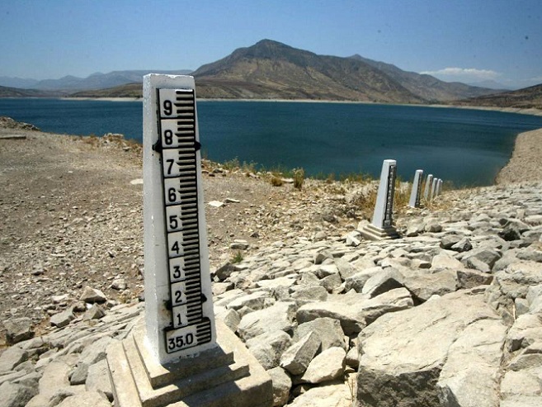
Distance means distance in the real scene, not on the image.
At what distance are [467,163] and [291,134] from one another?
19.6 metres

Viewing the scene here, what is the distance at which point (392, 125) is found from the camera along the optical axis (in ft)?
229

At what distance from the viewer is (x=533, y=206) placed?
359 inches

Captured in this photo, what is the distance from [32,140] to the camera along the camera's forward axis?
1722 centimetres

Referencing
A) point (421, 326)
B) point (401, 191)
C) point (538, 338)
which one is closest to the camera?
point (538, 338)

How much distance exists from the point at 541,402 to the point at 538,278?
174cm

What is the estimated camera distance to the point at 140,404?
102 inches

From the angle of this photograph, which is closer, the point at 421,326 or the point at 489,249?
the point at 421,326

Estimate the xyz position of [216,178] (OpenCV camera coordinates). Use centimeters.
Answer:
(-187, -85, 1343)

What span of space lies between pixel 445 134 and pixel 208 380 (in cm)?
5973

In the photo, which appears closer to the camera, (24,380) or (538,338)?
(538,338)

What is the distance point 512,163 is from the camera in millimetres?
30546

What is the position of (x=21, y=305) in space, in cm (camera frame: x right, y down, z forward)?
(-402, 164, 628)

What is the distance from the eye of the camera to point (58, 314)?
6050 mm

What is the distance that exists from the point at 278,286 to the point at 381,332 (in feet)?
7.19

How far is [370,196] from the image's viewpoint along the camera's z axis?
12.2m

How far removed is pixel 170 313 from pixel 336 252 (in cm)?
443

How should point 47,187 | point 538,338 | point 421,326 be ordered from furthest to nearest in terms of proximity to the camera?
point 47,187
point 421,326
point 538,338

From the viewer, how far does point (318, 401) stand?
2.82m

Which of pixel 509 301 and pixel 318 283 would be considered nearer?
pixel 509 301

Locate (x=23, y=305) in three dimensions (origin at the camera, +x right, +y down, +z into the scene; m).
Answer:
(-3.98, 1.65, 6.26)

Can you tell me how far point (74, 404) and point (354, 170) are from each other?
951 inches

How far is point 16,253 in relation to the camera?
777cm
